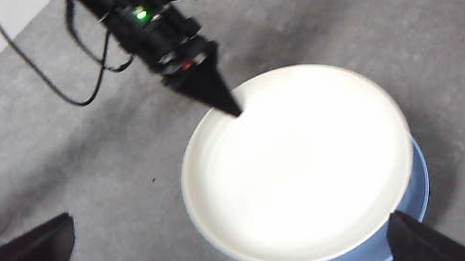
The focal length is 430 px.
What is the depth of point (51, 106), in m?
0.660
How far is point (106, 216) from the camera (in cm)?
50.9
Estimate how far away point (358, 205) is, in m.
0.351
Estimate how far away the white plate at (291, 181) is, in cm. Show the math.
Actual size ≈ 19.6 cm
Edges: (210, 240), (386, 93)
Apparent size = sqrt((386 - 210)^2 + (240 - 93)^2) = 229 px
Distance from the camera = focal length * actual size / apparent size = 430 * 19.6 / 229 = 36.8 cm
